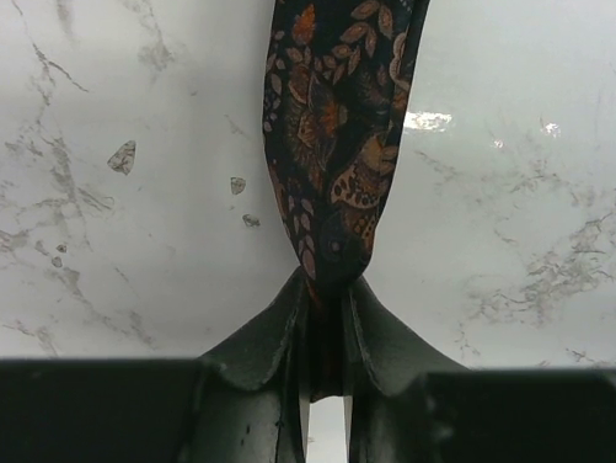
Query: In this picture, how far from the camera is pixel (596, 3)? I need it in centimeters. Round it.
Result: 12 cm
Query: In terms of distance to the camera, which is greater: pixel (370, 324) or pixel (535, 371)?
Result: pixel (370, 324)
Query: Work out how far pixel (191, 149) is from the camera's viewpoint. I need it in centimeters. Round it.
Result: 14 cm
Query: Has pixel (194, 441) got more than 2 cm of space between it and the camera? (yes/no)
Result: yes
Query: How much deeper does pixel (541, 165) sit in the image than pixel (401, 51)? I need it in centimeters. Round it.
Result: 3 cm
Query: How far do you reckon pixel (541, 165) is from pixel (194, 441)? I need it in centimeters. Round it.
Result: 13 cm
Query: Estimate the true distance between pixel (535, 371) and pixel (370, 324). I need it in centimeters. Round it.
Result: 6 cm
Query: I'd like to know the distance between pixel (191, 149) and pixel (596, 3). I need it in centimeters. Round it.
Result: 12 cm
